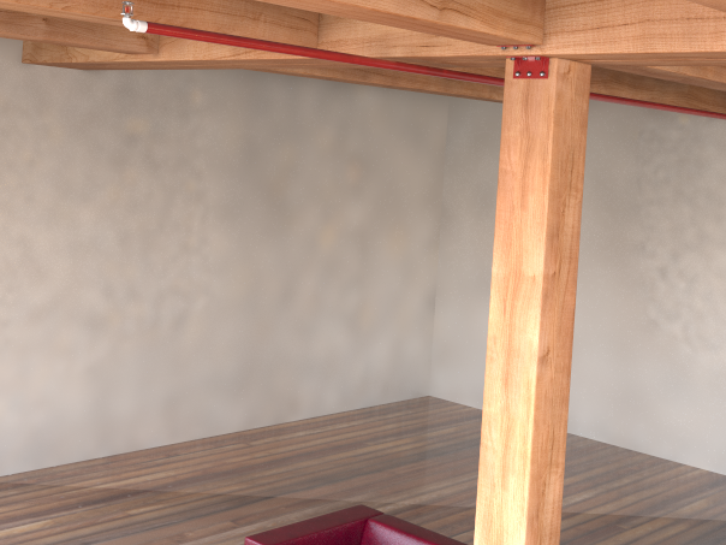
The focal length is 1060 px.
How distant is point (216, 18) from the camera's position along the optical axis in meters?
5.14

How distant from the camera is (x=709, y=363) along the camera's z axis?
372 inches

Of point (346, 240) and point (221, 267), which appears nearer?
point (221, 267)

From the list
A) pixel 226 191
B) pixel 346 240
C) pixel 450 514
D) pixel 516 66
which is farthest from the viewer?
pixel 346 240

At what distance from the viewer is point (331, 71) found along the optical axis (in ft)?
25.3

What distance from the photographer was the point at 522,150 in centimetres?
487

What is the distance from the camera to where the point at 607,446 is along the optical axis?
33.1 feet

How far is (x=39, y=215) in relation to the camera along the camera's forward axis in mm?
8151

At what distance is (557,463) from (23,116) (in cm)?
492

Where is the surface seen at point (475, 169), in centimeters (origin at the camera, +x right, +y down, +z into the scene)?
(119, -109, 1117)

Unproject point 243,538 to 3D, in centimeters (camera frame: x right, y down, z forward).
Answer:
(-78, 174, 729)

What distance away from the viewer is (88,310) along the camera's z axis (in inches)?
338

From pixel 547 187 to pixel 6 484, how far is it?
5.13 meters

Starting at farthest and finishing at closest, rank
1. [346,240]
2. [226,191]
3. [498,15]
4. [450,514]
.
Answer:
1. [346,240]
2. [226,191]
3. [450,514]
4. [498,15]

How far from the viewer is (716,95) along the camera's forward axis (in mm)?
8978

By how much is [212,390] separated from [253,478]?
1.26 m

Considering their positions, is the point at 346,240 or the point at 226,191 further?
the point at 346,240

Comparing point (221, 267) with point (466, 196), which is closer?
point (221, 267)

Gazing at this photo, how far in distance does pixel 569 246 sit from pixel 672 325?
16.7 feet

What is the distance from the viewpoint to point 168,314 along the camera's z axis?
30.0 feet

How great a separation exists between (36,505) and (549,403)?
4.23 m

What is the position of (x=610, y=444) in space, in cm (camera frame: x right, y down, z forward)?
(233, 161, 1018)

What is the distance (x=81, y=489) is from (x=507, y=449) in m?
4.17
